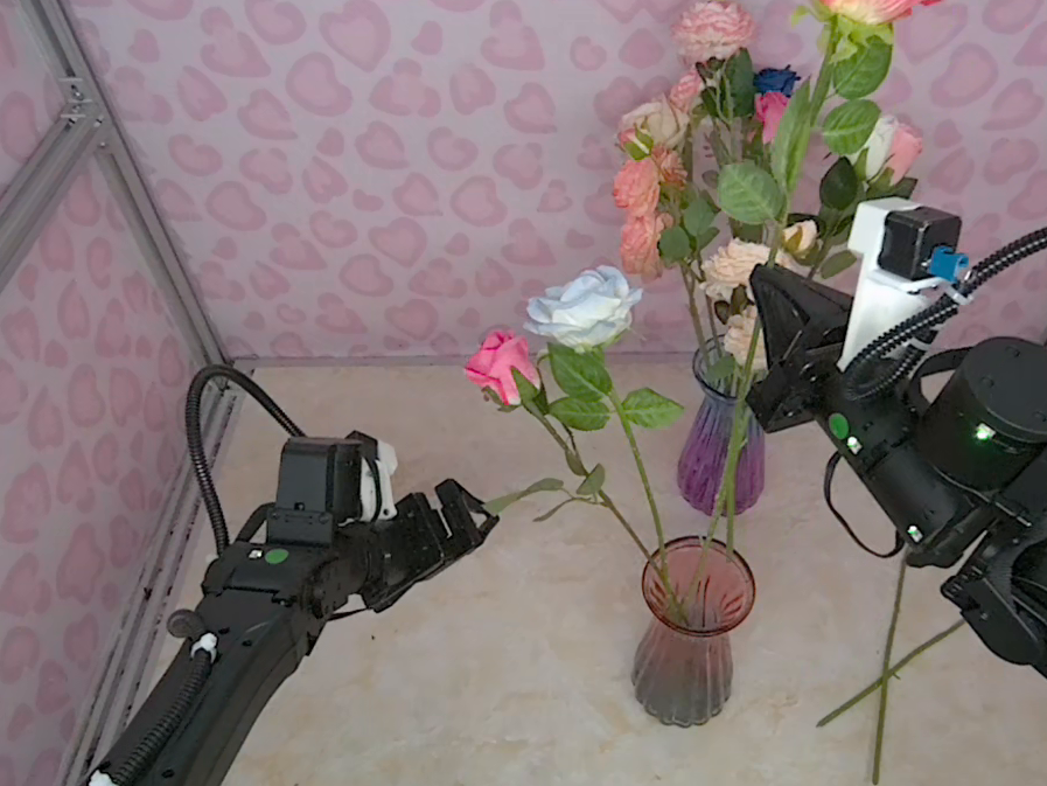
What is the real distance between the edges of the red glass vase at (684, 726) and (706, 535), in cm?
21.6
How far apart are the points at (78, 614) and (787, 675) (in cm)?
78.0
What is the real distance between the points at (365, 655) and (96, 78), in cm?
68.3
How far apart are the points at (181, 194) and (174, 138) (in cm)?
7.7
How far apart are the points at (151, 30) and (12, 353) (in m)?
0.36
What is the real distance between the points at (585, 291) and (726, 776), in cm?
51.9
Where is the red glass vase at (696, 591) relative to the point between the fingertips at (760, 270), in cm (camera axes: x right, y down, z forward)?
-1.1, 25.3, 25.0
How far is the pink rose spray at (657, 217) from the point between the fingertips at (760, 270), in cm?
29.6
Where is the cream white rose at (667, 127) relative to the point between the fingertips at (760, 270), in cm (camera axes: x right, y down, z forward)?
-3.5, -19.4, 29.0
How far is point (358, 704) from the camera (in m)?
0.92
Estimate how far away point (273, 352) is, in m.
1.27
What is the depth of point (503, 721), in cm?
90.6
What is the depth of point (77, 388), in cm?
96.0
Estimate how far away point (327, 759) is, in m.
0.89
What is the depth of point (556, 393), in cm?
68.8
